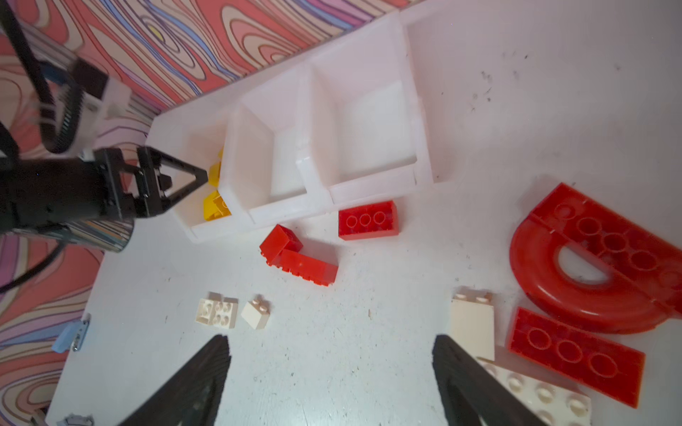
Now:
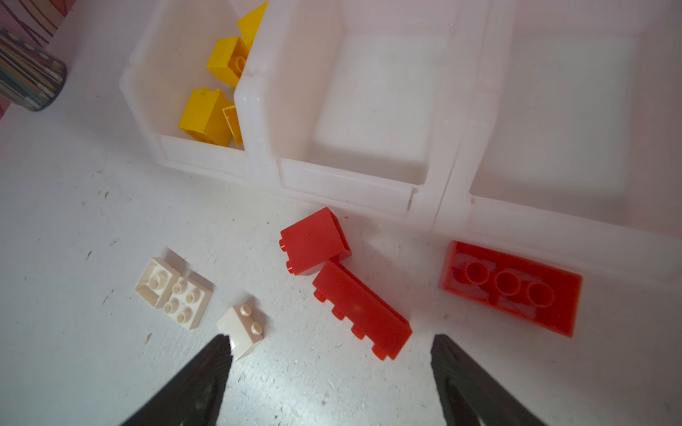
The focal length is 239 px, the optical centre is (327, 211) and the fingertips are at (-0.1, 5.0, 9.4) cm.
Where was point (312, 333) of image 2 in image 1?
[293, 297]
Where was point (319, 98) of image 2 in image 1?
[267, 173]
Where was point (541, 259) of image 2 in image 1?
[375, 201]
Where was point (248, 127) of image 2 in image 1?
[229, 202]
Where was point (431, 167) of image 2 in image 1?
[305, 183]
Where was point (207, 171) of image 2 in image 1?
[217, 235]
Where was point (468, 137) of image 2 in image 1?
[306, 165]
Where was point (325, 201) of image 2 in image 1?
[276, 221]
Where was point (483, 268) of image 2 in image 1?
[354, 219]
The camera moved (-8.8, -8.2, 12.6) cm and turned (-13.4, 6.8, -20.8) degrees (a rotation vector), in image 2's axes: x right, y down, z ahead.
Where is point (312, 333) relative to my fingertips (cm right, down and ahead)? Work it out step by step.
In image 1: (293, 297)
Lens distortion: small
Corrected for the turn = (293, 297) rotated by (13.4, -6.8, 20.8) degrees = (248, 218)
Shift in y = 218 - 333 = -115 px
Pixels from centre = 218 - 211 = 7 px
Depth = (focal length * move down - pixels from centre * move ahead) / shift = (239 * (-8.2) - 7 * 12.6) / (-115) = (-1959.8 - 88.2) / (-115) = -2048 / (-115) = 17.8 cm
Right of the camera ~ -1.1 cm
Down from the camera ~ 8.5 cm
Offset = (right, down, depth) - fingertips = (-1.1, 8.5, 17.8) - (-0.1, 5.0, 9.4) = (-1.0, 3.5, 8.4) cm
Between the fingers? no
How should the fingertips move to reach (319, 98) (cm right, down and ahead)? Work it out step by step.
In image 1: (267, 173)
Lens distortion: small
Corrected for the turn = (267, 173) rotated by (13.4, -6.8, 20.8) degrees = (261, 84)
Shift in x = 261 - 319 = -58 px
Pixels from centre = 261 - 327 = -66 px
Depth = (focal length * move right - pixels from centre * move ahead) / shift = (239 * (-8.8) - (-66) * 12.6) / (-58) = (-2103.2 - (-831.6)) / (-58) = -1271.6 / (-58) = 21.9 cm
Right of the camera ~ -0.7 cm
Down from the camera ~ -9.7 cm
Offset = (right, down, depth) - fingertips = (-0.7, -9.7, 21.9) - (-0.1, 5.0, 9.4) = (-0.6, -14.7, 12.5) cm
Between the fingers? no
